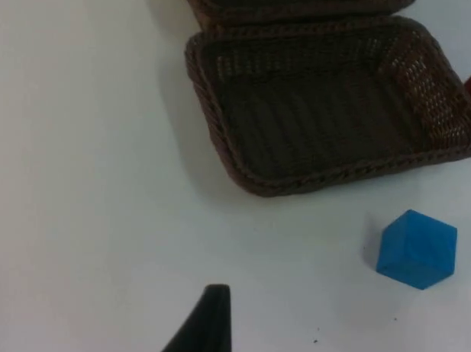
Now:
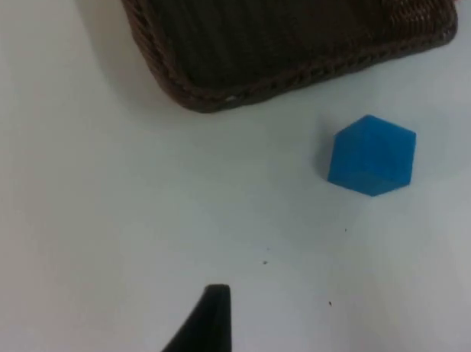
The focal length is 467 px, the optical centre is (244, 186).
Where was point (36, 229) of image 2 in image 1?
[118, 289]
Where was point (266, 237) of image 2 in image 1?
[317, 316]
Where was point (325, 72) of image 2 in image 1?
[368, 171]
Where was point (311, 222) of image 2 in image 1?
[360, 308]
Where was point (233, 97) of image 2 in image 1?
[288, 186]
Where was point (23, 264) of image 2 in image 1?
[104, 317]
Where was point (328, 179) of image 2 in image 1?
[377, 269]
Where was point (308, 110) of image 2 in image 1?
[356, 208]
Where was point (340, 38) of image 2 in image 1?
[384, 150]
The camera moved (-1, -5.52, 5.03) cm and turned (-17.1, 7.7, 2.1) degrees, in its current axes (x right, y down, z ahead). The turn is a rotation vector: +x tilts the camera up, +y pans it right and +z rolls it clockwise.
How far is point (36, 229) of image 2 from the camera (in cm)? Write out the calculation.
In image 1: (118, 289)
Lens distortion: small
With the camera's turn undone = (118, 289) rotated by (17.1, -7.7, -2.1) degrees = (52, 155)
Shift in y = 155 - 229 = -74 px
Pixels from centre = 155 - 186 = -31 px
Depth = (focal length · move down - pixels from centre · move ahead) / shift = (467 · (-5.52) - (-31) · 5.03) / (-74) = (-2577.84 - (-155.93)) / (-74) = -2421.91 / (-74) = 32.7 cm
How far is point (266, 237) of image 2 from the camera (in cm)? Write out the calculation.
In image 1: (317, 316)
Lens distortion: small
With the camera's turn undone = (317, 316) rotated by (17.1, -7.7, -2.1) degrees = (254, 171)
Shift in y = 171 - 237 = -66 px
Pixels from centre = 171 - 186 = -15 px
Depth = (focal length · move down - pixels from centre · move ahead) / shift = (467 · (-5.52) - (-15) · 5.03) / (-66) = (-2577.84 - (-75.45)) / (-66) = -2502.39 / (-66) = 37.9 cm
